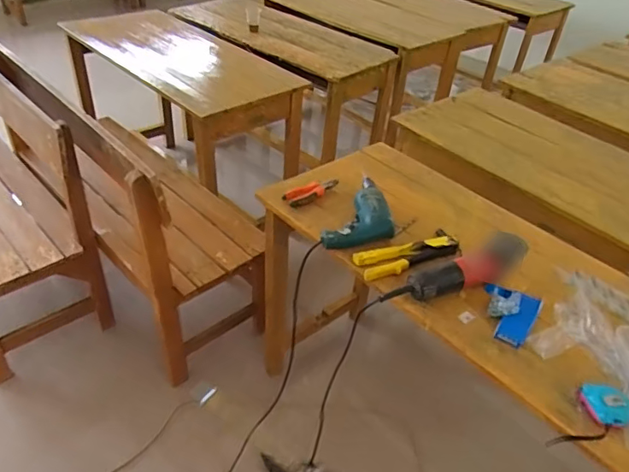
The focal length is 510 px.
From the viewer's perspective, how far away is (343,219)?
126.5 cm

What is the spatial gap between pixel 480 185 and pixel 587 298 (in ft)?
1.774

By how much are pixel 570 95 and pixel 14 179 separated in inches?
80.23

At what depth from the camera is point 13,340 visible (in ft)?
5.247

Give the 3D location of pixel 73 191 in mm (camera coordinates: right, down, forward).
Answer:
(-672, -123, 1427)

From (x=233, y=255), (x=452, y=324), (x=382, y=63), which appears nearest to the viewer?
(x=452, y=324)

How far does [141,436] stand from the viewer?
194.0 centimetres

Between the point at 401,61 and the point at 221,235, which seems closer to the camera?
the point at 221,235

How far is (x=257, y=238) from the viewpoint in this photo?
1626mm

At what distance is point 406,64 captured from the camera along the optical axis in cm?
229.3

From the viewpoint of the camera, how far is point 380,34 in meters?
2.506

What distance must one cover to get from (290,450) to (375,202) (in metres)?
0.898

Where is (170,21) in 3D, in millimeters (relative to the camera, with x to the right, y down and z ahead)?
(-645, -959, 2296)

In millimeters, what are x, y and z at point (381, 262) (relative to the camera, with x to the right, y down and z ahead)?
(143, 56, 1096)

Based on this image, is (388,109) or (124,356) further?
(388,109)

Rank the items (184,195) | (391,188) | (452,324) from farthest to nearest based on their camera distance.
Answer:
(184,195) → (391,188) → (452,324)

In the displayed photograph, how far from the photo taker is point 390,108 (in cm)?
237.4

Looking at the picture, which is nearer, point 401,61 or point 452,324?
point 452,324

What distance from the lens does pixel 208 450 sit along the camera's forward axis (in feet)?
6.107

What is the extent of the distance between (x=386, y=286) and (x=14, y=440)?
1.387 meters

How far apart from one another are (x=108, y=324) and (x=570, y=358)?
147.0cm

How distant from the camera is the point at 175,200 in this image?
173.9cm

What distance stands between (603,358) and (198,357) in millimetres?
1337
